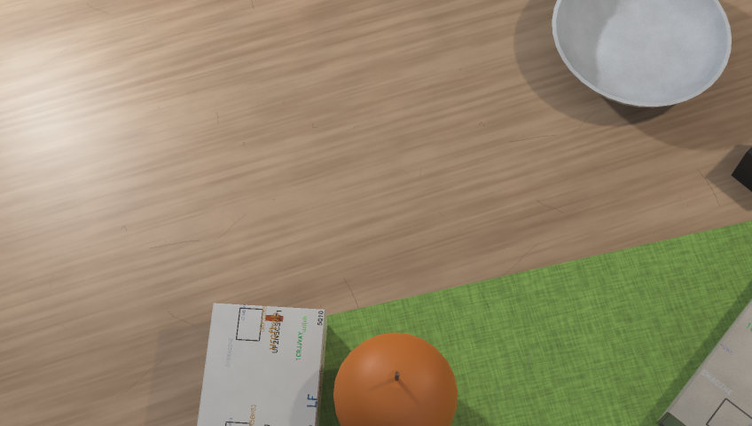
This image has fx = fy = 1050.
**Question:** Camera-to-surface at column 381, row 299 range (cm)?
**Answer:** 70.7 centimetres.

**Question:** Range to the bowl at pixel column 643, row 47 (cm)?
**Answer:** 79.0 centimetres.

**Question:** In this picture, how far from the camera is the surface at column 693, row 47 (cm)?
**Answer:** 78.5 centimetres.

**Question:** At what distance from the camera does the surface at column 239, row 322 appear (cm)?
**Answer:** 66.6 centimetres.

